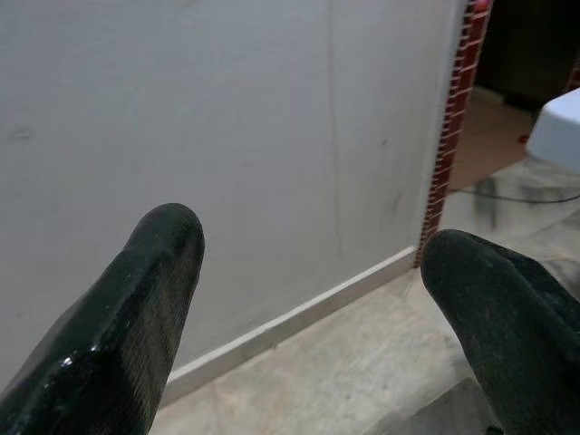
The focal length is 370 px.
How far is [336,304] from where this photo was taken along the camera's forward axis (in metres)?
1.01

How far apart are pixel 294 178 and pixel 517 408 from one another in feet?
2.19

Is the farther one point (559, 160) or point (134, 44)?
point (134, 44)

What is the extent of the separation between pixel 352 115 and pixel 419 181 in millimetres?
312

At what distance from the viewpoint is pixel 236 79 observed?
0.56m

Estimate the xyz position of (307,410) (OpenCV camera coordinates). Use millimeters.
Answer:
(35, 443, 840)

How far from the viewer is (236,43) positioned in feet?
1.75

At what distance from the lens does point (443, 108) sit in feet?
2.74

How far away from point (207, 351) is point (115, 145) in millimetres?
537

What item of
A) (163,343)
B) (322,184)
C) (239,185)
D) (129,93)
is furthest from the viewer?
(322,184)

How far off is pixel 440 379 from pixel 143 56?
0.90m

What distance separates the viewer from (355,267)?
990mm

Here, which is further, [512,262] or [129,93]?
[129,93]

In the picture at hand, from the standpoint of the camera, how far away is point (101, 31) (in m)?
0.45

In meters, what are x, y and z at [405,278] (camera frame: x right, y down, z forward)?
(0.334, 0.185, 1.094)

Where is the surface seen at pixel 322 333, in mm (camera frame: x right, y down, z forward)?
(79, 310, 982)

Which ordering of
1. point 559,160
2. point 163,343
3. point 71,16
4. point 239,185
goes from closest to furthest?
1. point 163,343
2. point 559,160
3. point 71,16
4. point 239,185

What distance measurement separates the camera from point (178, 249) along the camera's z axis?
80 mm

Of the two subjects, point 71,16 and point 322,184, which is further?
point 322,184

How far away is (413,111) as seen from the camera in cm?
81.2

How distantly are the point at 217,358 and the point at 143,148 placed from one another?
21.54 inches

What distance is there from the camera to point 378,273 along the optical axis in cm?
103.9

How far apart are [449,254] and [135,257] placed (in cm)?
7.4
